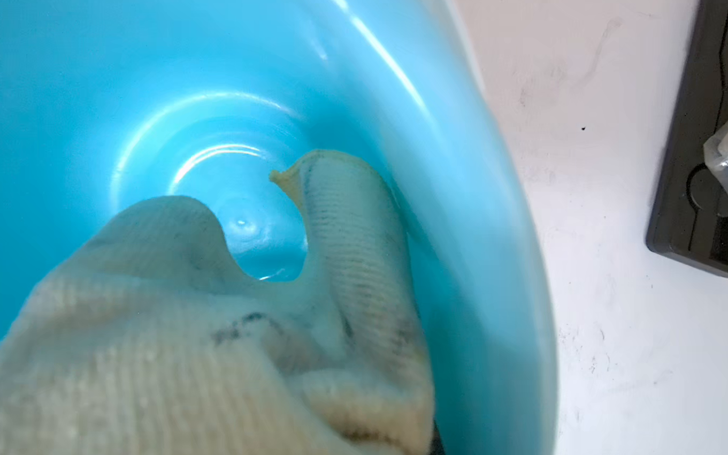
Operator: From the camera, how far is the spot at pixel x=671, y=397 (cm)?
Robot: 30.0 centimeters.
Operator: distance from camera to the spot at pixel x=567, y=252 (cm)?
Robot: 29.6 centimeters.
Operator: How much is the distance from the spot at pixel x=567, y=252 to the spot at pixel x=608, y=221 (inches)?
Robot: 1.9 inches.
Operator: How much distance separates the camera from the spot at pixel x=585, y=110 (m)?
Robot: 0.304 meters.
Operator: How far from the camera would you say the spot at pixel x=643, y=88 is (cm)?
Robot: 31.0 centimeters.
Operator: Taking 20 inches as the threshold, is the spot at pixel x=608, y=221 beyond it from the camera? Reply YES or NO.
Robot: NO.
